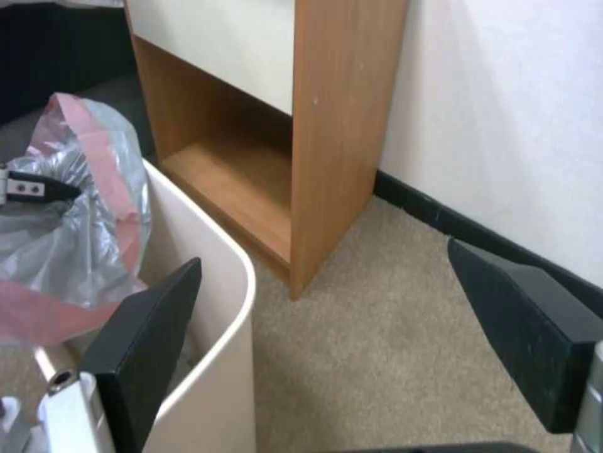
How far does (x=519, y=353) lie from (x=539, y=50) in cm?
56.1

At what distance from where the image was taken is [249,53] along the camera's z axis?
0.403m

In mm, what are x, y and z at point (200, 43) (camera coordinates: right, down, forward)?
(-152, -206, 452)

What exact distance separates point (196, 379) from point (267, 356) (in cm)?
34.3

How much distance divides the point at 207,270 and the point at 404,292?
43.0 cm

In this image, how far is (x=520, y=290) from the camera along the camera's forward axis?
8.7 centimetres

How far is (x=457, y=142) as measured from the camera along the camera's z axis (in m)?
0.615

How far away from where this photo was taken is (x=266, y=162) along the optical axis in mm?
714

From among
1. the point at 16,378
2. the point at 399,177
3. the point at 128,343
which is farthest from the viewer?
the point at 399,177

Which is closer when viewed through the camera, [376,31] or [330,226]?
[376,31]

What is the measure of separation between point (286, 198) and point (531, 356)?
57.3cm

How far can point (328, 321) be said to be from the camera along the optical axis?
57.0 cm

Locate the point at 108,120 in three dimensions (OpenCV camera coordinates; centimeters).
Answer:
(-21.0, -8.8, 32.8)

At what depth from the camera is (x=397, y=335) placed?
0.565 m

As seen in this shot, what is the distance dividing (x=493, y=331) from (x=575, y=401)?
0.026m

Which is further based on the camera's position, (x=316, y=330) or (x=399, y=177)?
(x=399, y=177)

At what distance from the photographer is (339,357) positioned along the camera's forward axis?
0.532 meters

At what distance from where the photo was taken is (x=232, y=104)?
31.79 inches

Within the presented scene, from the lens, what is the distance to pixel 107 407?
0.072 m

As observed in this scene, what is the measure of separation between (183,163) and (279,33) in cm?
42.4

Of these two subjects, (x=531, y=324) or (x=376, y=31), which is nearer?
(x=531, y=324)

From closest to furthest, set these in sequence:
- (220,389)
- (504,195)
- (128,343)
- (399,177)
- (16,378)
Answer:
(128,343), (220,389), (16,378), (504,195), (399,177)

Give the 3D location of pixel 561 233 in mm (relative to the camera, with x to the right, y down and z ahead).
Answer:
(488, 6, 568)
